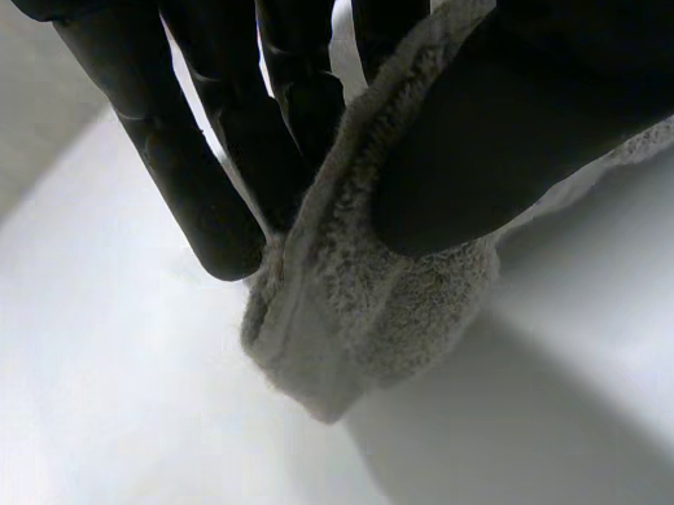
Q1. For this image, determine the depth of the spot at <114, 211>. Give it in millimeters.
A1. around 495 mm

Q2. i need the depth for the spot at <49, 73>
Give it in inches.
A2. around 25.3 in

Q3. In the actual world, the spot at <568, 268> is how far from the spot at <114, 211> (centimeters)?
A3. around 41.9 cm

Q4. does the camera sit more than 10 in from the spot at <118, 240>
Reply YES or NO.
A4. YES

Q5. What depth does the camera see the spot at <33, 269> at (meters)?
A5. around 0.541 m

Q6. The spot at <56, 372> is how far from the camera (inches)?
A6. around 16.2 in

